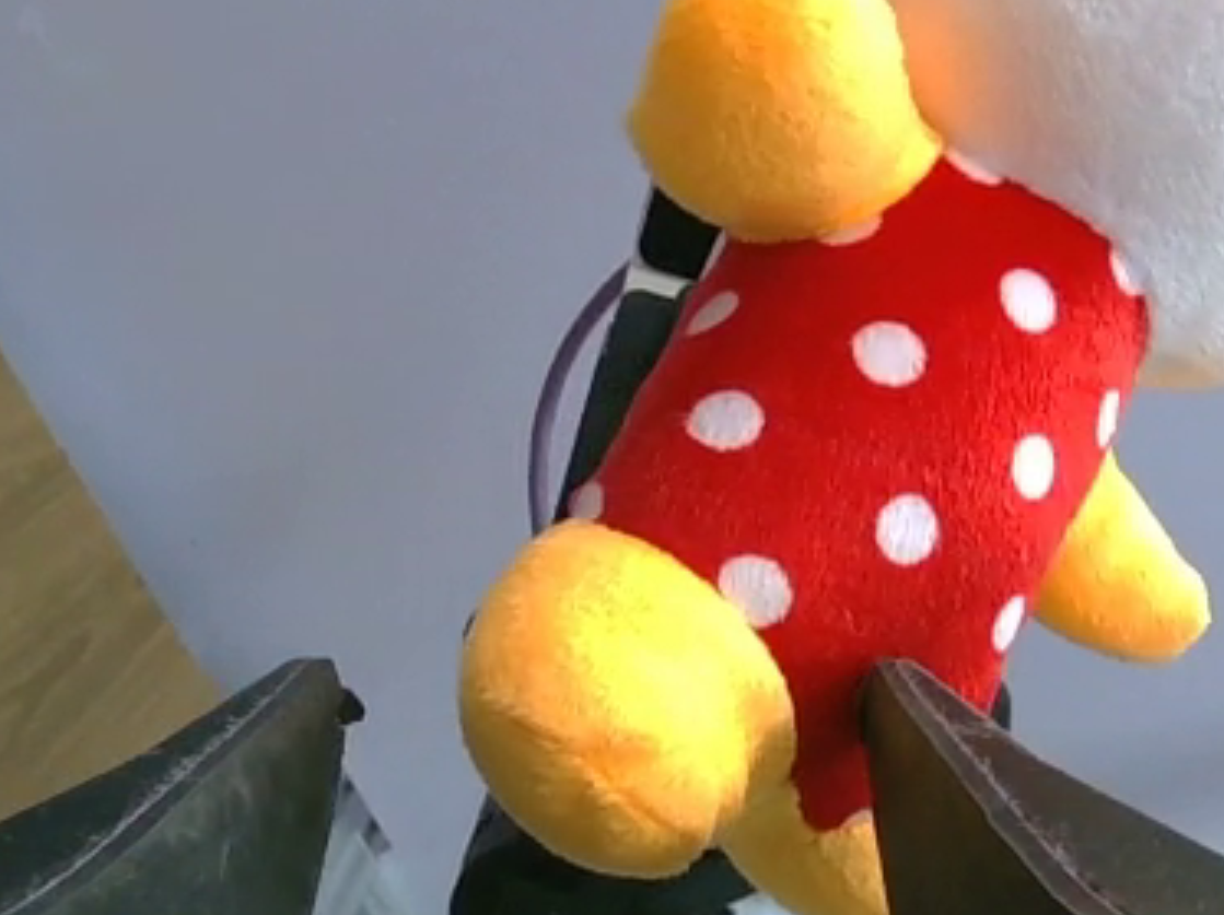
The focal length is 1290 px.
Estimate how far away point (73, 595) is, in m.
0.603
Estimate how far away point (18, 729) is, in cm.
53.6
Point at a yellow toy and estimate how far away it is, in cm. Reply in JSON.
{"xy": [1064, 122], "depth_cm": 15.5}
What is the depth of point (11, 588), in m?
0.565
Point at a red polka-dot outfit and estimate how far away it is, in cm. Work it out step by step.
Pixel: (867, 427)
Edges: (659, 363), (1040, 576)
Size in the image = √((1040 - 659)² + (576 - 363)²) = 436 px
True size ≈ 5.3 cm
Depth = focal length · true size / size in the image = 1290 · 5.3 / 436 = 15.7 cm
